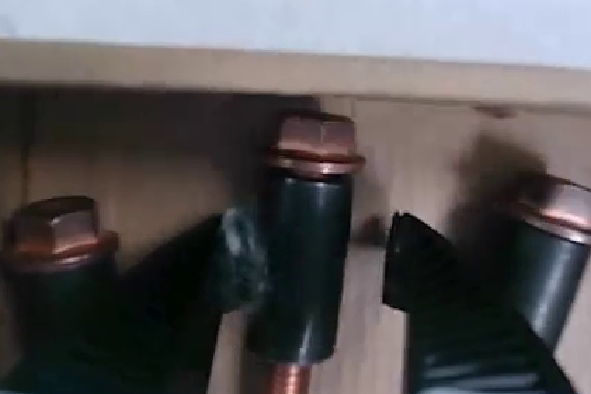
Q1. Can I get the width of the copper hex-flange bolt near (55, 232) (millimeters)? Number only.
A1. 18

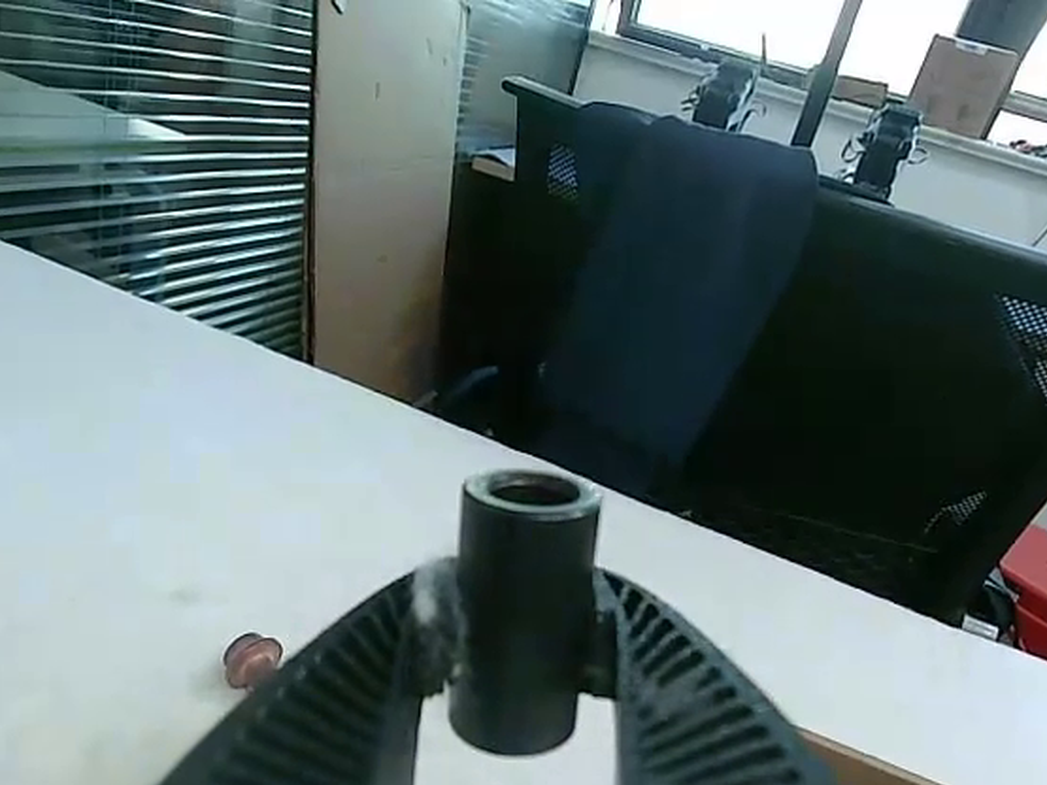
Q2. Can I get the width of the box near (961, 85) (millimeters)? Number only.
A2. 245

